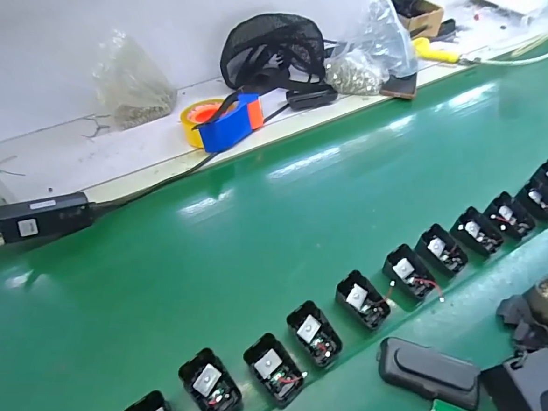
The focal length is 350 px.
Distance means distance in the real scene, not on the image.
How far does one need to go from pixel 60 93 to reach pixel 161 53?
0.840 ft

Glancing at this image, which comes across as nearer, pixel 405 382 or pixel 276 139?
pixel 405 382

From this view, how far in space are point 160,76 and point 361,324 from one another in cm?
62.9

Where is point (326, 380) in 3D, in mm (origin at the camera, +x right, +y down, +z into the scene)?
(61, 204, 403)

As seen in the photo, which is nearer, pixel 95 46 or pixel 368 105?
pixel 95 46

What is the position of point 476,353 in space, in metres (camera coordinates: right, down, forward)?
(0.248, 0.181, 0.423)

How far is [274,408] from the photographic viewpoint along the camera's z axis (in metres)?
0.385

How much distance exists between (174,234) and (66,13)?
445mm

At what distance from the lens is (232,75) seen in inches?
31.43

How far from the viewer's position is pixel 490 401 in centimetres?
37.9

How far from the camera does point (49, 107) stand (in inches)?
23.18

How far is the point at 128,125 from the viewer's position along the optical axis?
0.736 metres

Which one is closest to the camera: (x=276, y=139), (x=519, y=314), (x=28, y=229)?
(x=519, y=314)

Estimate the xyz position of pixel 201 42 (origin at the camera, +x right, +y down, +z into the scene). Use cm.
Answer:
(-18.2, -40.7, 86.5)

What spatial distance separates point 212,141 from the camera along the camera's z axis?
2.083ft

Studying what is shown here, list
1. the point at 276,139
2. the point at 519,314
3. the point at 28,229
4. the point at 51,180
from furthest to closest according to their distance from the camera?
the point at 276,139 > the point at 51,180 > the point at 28,229 > the point at 519,314

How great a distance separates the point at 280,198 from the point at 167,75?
39.0 cm

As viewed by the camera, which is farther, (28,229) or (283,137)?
(283,137)

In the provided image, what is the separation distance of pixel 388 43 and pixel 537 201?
0.420 m

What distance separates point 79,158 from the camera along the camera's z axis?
2.208ft

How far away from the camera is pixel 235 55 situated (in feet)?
2.524

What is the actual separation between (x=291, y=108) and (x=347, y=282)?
0.441 meters

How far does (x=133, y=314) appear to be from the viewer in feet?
1.944
